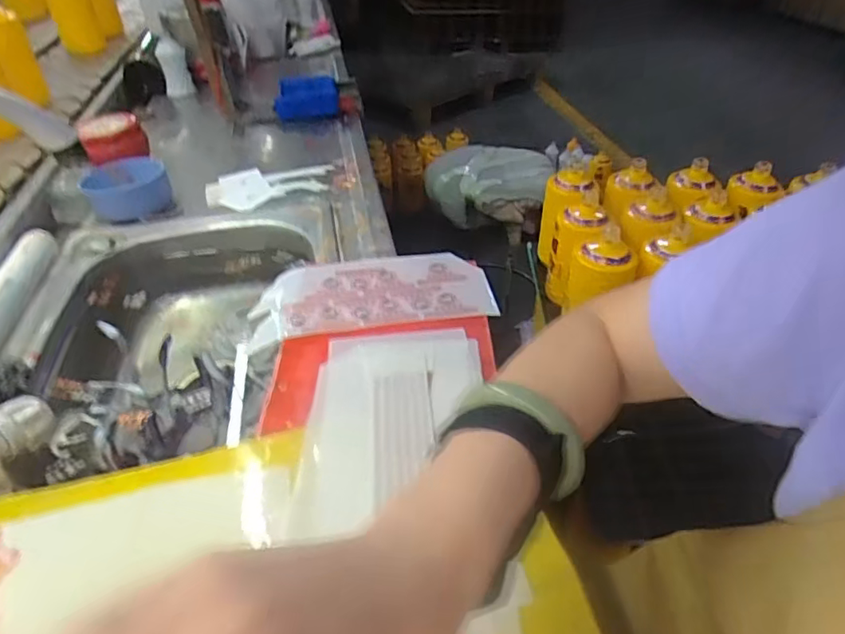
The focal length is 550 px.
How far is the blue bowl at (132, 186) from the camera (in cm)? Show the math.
Endpoints: (80, 190), (172, 190)
Actual size ≈ 13.2 cm
Apparent size = 172 − 80 = 92 px
Distance from the camera = focal length × actual size ÷ apparent size = 550 × 13.2 ÷ 92 = 78.9 cm
